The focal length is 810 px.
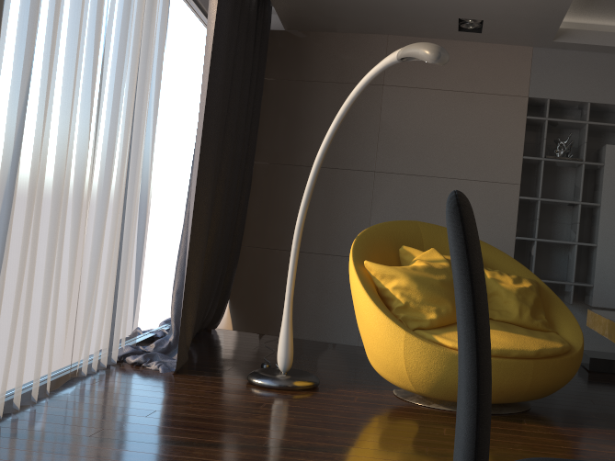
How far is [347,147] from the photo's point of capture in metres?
6.50

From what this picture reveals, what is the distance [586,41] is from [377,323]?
3.18m

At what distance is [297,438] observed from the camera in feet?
11.4

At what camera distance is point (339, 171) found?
6520mm

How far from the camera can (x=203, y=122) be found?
4.97 metres

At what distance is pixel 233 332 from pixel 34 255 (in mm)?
3196

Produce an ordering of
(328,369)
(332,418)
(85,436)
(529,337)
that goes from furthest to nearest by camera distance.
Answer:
(328,369) → (529,337) → (332,418) → (85,436)

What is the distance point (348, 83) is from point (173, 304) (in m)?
2.45

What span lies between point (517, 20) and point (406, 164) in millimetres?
1439

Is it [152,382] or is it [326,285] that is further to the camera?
[326,285]

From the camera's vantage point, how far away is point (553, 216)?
6508 mm

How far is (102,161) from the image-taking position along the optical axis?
14.2 ft

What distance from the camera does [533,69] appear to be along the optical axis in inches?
244

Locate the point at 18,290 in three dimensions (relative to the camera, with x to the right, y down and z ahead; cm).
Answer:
(-115, 24, 345)

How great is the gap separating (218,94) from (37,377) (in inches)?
81.2

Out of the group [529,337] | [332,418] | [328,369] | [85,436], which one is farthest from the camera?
[328,369]

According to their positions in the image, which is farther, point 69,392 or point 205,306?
point 205,306

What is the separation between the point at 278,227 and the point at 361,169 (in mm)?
841

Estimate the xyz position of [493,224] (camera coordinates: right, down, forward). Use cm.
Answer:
(146, -5, 625)

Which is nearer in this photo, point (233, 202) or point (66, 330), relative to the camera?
point (66, 330)

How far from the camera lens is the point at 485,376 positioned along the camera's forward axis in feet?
3.83

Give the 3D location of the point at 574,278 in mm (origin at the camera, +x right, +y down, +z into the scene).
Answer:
(2078, 380, 6126)

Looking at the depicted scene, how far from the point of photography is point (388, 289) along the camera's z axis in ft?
14.2
